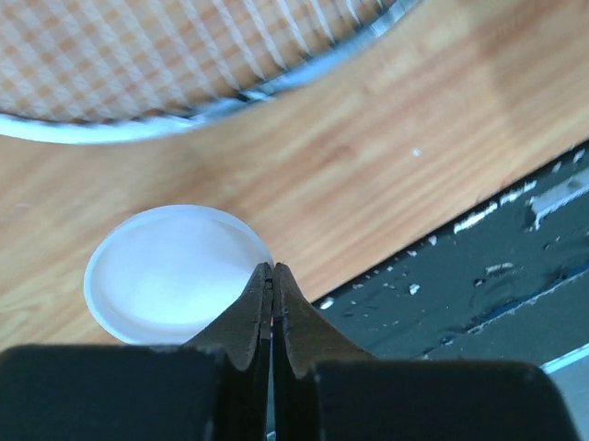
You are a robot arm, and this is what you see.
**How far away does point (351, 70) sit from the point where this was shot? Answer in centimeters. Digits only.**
14.9

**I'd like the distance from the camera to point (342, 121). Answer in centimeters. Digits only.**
15.9

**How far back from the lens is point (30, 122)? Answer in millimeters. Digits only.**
137

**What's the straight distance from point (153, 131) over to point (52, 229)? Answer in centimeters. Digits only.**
6.7

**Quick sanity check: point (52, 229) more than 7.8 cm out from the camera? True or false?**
true

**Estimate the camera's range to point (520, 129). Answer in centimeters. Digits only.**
17.0

